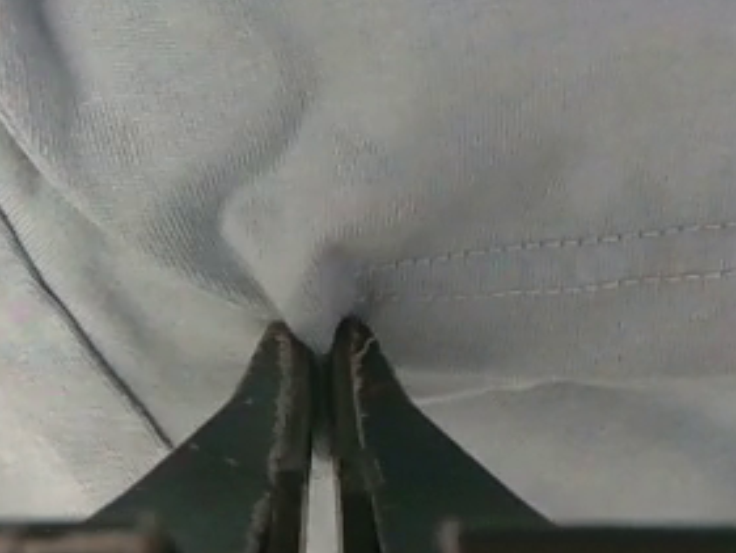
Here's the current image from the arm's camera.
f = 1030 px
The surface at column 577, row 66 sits 13.2 cm from the camera.
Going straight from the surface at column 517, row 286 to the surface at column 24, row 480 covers 8.2 cm.
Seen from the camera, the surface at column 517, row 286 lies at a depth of 14.4 cm.
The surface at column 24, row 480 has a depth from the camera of 16.0 cm.
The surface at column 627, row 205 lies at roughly 14.1 cm from the camera.
